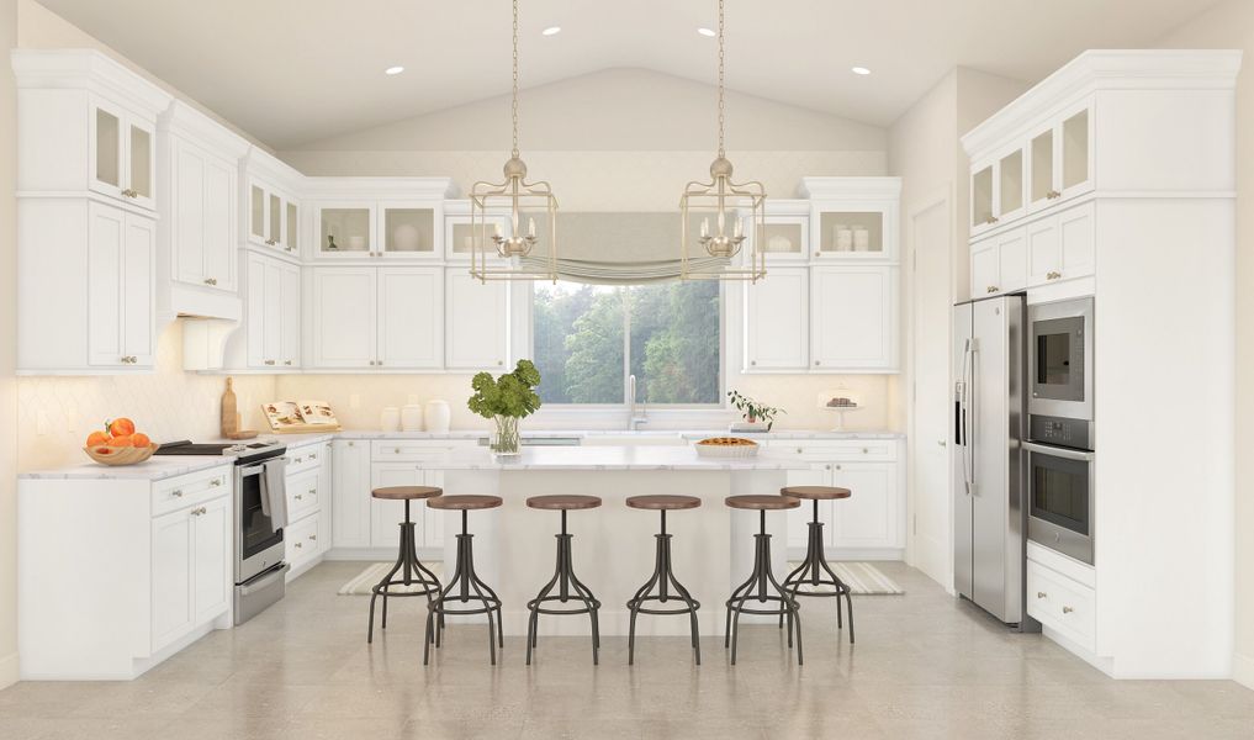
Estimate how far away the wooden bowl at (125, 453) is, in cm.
453.5
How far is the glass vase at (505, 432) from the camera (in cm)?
514.8
